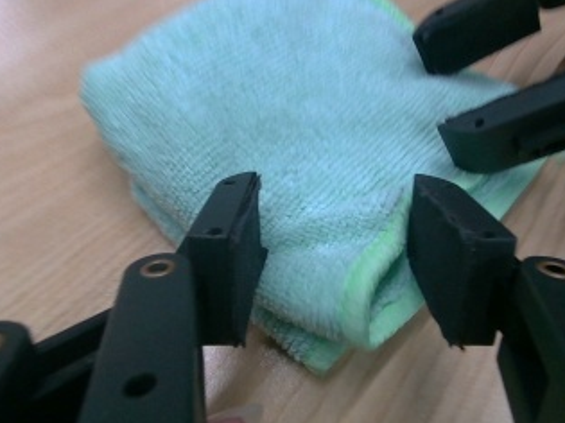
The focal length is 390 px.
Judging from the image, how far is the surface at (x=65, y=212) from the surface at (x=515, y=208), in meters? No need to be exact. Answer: About 0.15 m apart.
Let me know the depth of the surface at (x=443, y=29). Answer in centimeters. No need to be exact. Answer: 13 cm, roughly.
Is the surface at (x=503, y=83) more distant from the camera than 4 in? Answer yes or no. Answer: Yes.
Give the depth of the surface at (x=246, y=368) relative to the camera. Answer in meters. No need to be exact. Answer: Around 0.10 m.
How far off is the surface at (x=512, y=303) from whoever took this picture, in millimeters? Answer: 66 mm, roughly.
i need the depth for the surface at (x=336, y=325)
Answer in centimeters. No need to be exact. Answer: Approximately 8 cm.
